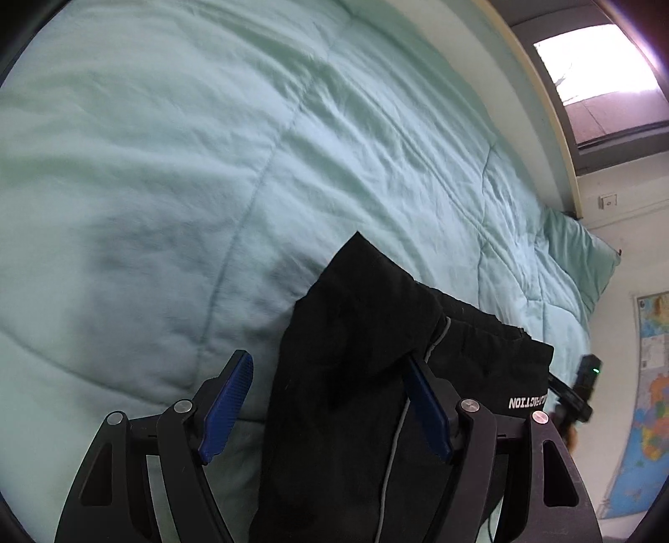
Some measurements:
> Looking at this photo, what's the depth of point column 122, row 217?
I'd say 9.9 centimeters.
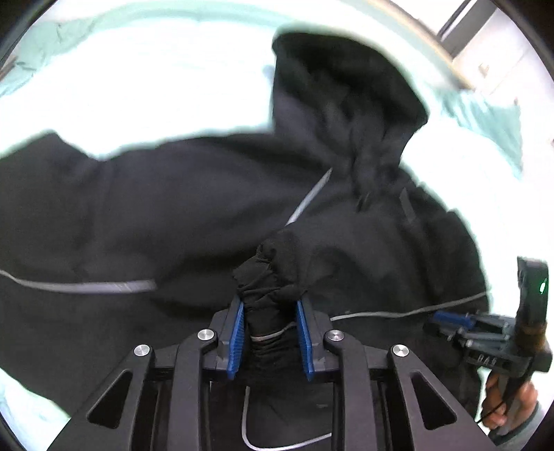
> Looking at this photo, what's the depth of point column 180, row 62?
I'd say 21.4 centimeters.
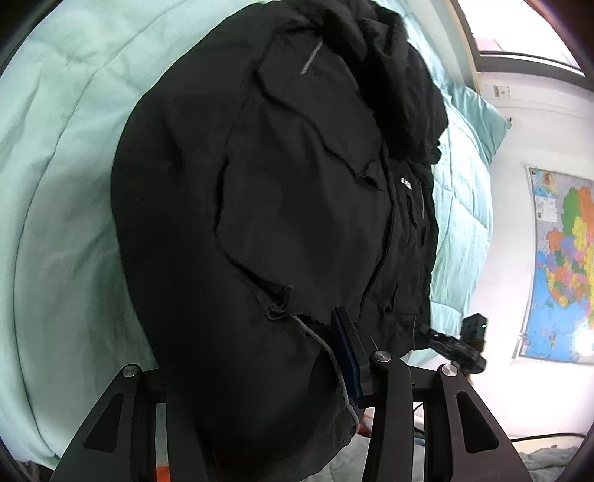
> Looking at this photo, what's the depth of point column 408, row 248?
I'd say 30.1 centimeters.
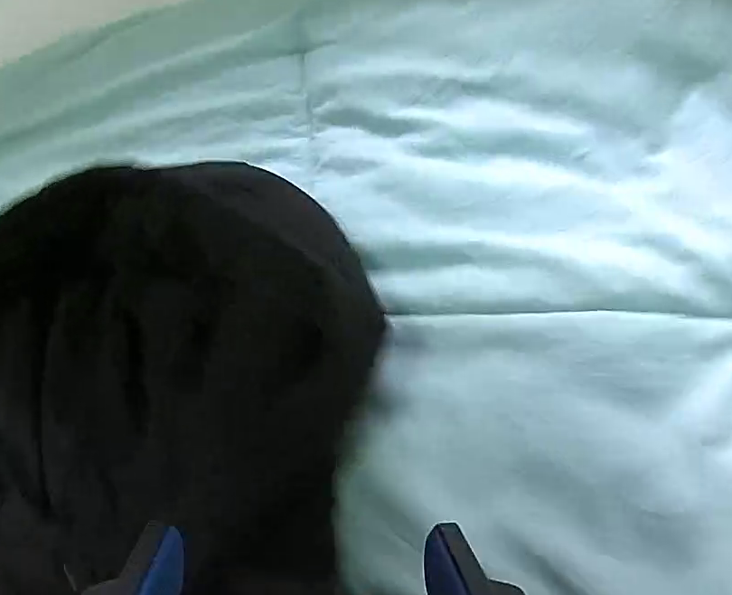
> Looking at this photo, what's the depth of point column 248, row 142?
I'd say 36.1 centimeters.
